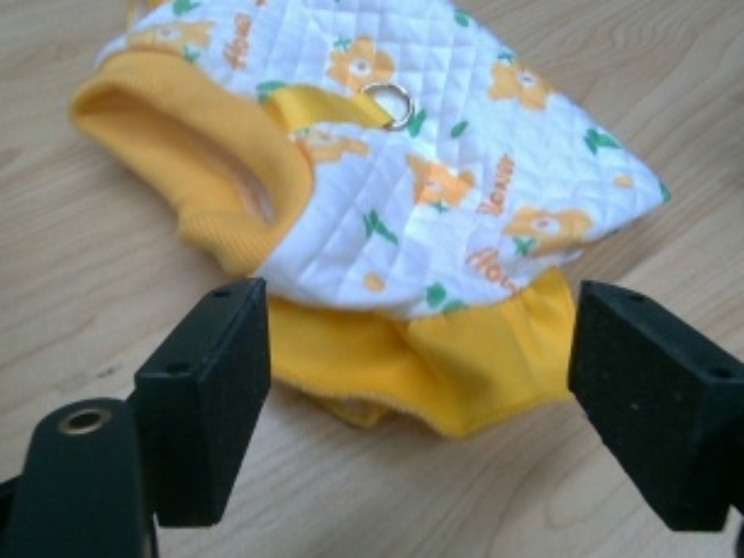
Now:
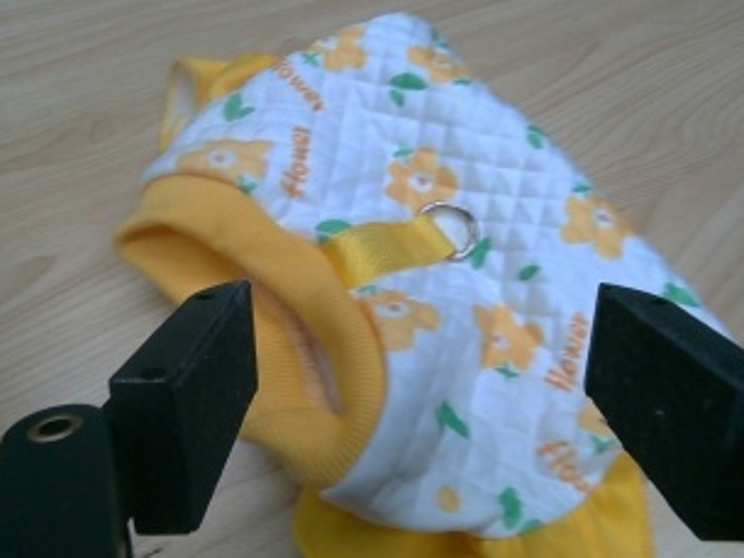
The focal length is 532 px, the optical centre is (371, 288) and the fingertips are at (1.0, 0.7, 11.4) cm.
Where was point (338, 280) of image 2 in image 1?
[277, 129]
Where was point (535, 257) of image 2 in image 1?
[464, 114]
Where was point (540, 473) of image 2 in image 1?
[467, 276]
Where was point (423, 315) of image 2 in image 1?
[353, 146]
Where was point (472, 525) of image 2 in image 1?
[396, 302]
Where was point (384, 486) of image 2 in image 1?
[310, 264]
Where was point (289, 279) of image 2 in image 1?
[229, 127]
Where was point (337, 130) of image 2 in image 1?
[279, 21]
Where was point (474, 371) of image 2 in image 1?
[407, 205]
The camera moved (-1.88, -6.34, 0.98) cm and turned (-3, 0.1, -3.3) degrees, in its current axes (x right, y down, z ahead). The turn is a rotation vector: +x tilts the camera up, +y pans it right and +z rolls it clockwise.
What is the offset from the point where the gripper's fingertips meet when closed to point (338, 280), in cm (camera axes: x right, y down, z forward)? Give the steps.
Match in image 1: (277, 129)
Lens distortion: small
With the camera's turn undone = (277, 129) rotated by (3, -0.1, 3.3) degrees = (285, 93)
Shift in y = 93 - 280 = -187 px
Pixels from centre = 93 - 288 = -195 px
Depth = (focal length · move down - pixels from centre · move ahead) / shift = (532 · (-6.34) - (-195) · 0.98) / (-187) = (-3372.88 - (-191.1)) / (-187) = -3181.78 / (-187) = 17.0 cm
Right of the camera = (x - centre x) · depth / focal length = (338 - 371) · 17.0 / 532 = -1.1 cm
Down from the camera = (y - centre y) · depth / focal length = (280 - 288) · 17.0 / 532 = -0.3 cm
From the fingertips = (right, down, depth) - fingertips = (-1.1, -0.3, 17.0) - (1.0, 0.7, 11.4) = (-2.1, -1.0, 5.6) cm
Between the fingers? no
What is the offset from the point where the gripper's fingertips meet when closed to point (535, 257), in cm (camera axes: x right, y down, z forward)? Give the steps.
Match in image 1: (464, 114)
Lens distortion: small
With the camera's turn undone = (464, 114) rotated by (3, -0.1, 3.3) degrees = (476, 88)
Shift in y = 88 - 257 = -169 px
Pixels from centre = 88 - 288 = -200 px
Depth = (focal length · move down - pixels from centre · move ahead) / shift = (532 · (-6.34) - (-200) · 0.98) / (-169) = (-3372.88 - (-196)) / (-169) = -3176.88 / (-169) = 18.8 cm
Right of the camera = (x - centre x) · depth / focal length = (535 - 371) · 18.8 / 532 = 5.8 cm
Down from the camera = (y - centre y) · depth / focal length = (257 - 288) · 18.8 / 532 = -1.1 cm
From the fingertips = (right, down, depth) - fingertips = (5.8, -1.1, 18.8) - (1.0, 0.7, 11.4) = (4.8, -1.8, 7.4) cm
Between the fingers? no
